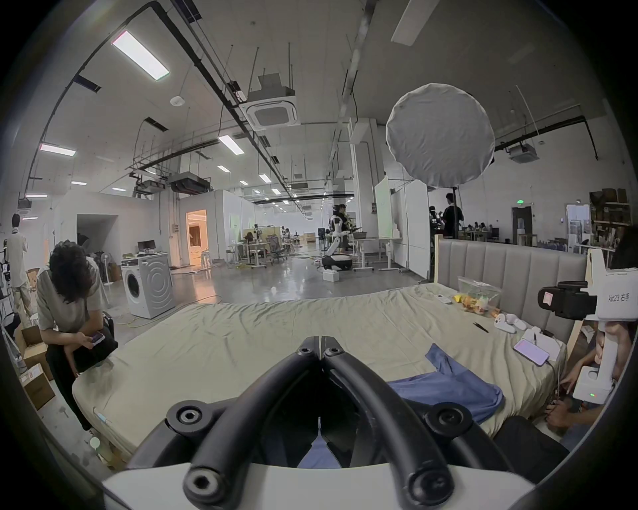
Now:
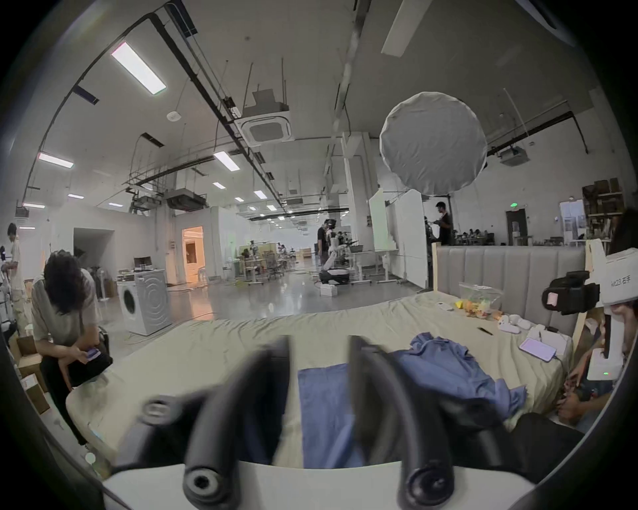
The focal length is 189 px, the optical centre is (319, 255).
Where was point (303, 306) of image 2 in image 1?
[306, 290]
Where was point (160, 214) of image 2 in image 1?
[164, 198]
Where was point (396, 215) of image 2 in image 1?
[401, 204]
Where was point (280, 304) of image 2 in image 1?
[283, 288]
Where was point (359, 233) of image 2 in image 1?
[364, 220]
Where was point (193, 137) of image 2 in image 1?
[197, 121]
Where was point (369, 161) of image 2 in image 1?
[375, 148]
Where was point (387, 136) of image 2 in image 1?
[393, 125]
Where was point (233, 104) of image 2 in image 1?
[238, 88]
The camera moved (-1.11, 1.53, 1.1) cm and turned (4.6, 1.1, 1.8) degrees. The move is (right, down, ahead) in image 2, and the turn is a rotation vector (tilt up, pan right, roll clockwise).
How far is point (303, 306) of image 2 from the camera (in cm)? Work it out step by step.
In image 1: (306, 290)
Lens distortion: small
Corrected for the turn = (306, 290) rotated by (-4.6, -1.1, -1.8) degrees = (303, 306)
Parallax in x = 303 - 303 = 0 px, too small to triangulate
Depth ≈ 304.0 cm
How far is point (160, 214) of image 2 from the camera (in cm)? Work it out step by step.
In image 1: (164, 198)
Lens distortion: too large to triangulate
Depth ≈ 568.7 cm
